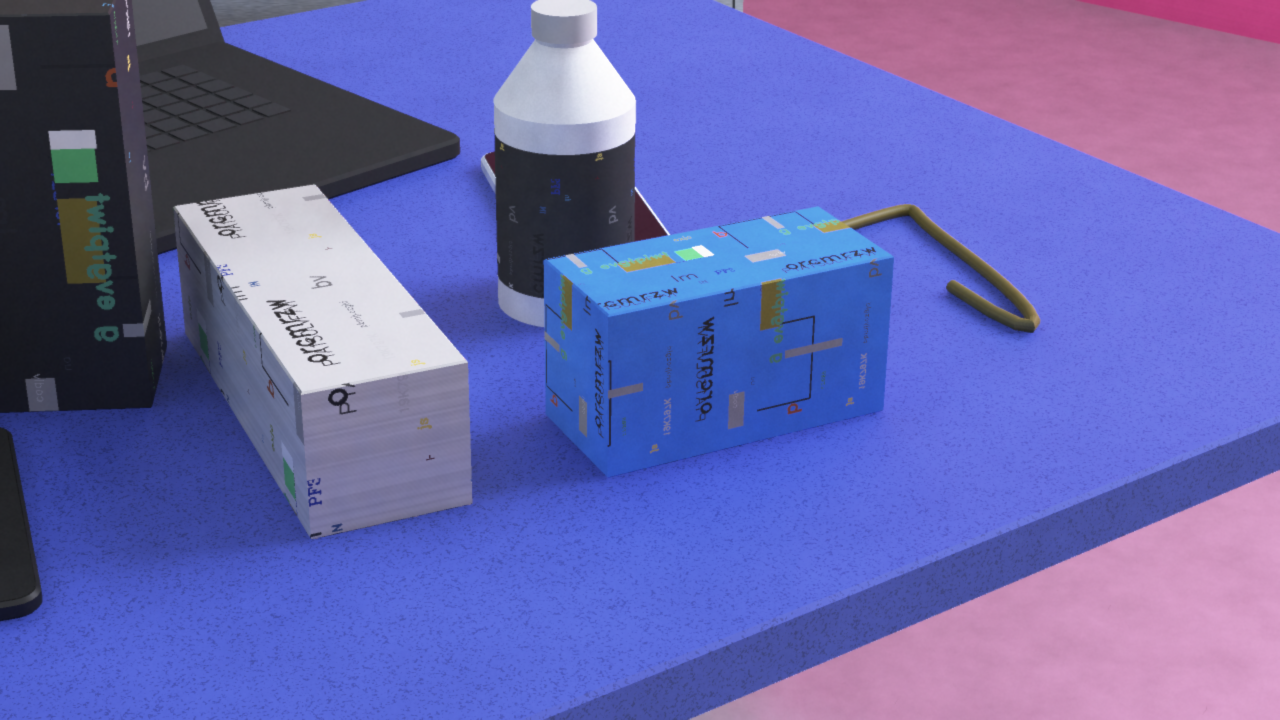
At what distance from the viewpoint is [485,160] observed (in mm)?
1160

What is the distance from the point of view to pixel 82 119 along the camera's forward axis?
0.851 meters

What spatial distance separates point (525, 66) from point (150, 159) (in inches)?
11.40

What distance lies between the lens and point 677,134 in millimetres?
1222

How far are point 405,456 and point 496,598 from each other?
2.92 inches

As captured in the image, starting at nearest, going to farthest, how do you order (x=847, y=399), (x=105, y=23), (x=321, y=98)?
(x=105, y=23)
(x=847, y=399)
(x=321, y=98)

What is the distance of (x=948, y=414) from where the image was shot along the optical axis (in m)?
0.915

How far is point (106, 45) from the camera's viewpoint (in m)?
0.838

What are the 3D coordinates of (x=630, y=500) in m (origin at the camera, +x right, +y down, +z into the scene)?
(-0.004, 0.057, 0.846)

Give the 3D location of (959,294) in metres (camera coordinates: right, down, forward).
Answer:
(0.155, -0.032, 1.017)

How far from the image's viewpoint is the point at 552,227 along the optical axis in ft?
3.166

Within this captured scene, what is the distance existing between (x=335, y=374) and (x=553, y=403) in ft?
0.416

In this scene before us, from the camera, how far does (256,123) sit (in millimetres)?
1197

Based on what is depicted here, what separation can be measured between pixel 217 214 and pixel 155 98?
318mm

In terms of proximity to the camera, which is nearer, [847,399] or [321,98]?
[847,399]

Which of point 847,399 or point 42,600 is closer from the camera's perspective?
point 42,600

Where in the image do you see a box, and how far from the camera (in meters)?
(324, 360), 0.811 meters

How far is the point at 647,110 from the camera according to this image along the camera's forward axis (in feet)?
4.127
